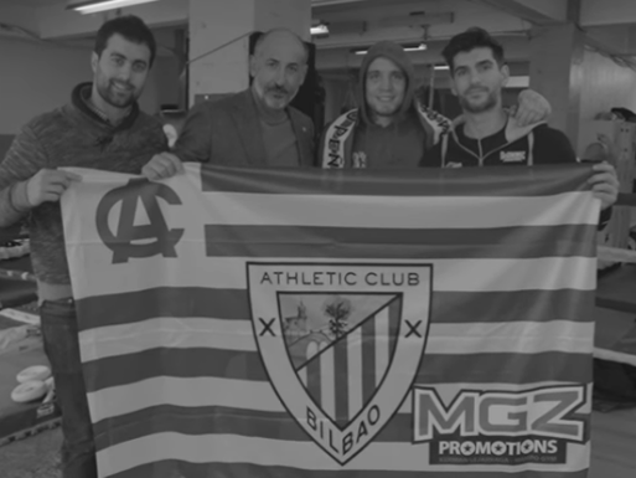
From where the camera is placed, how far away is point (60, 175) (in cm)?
196

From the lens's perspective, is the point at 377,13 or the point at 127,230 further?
the point at 377,13

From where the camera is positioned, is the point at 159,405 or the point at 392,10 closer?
the point at 159,405

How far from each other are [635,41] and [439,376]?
11.1 meters

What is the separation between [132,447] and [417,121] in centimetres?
153

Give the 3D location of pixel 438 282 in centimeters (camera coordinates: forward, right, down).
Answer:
(214, 39, 14)

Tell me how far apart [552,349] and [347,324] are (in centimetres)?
66

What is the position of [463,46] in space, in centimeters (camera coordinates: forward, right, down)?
(233, 51, -67)

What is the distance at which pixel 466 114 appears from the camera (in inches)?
93.5

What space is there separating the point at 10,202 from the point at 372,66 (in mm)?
1295

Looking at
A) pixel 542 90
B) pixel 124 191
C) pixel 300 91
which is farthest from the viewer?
pixel 542 90

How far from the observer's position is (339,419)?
214 centimetres

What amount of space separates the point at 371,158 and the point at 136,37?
0.92 meters

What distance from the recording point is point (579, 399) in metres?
2.13

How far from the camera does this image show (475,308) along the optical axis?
2.15 m

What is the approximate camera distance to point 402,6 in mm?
9664

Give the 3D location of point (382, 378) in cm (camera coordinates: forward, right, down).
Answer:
(215, 21, 45)

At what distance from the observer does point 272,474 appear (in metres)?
2.18

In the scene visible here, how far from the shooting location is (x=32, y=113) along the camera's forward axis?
38.8 ft

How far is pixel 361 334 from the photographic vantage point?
7.06 ft

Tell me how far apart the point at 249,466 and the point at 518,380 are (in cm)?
92

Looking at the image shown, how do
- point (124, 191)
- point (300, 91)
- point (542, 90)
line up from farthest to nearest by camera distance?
point (542, 90) → point (300, 91) → point (124, 191)

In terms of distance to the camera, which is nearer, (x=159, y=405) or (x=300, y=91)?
(x=159, y=405)
